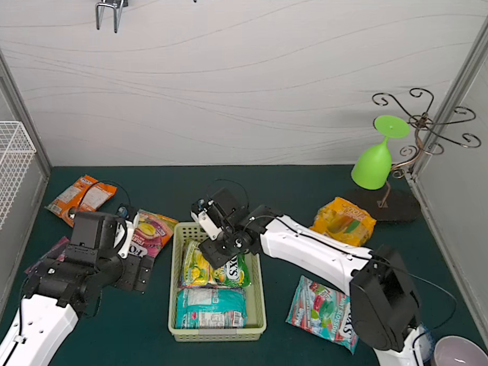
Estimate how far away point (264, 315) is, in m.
0.845
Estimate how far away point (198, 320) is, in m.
0.883
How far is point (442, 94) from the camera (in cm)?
108.7
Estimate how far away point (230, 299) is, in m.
0.923
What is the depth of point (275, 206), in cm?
68.6
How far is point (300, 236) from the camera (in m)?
0.626
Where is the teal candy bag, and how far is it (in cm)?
(195, 307), 90.6 cm
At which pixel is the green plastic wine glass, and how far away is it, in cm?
(372, 170), 92.6 cm
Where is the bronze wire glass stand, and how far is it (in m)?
(384, 203), 1.134 m
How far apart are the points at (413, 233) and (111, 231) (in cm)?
87.1
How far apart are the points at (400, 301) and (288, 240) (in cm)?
18.5
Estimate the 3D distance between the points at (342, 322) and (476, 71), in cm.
81.0
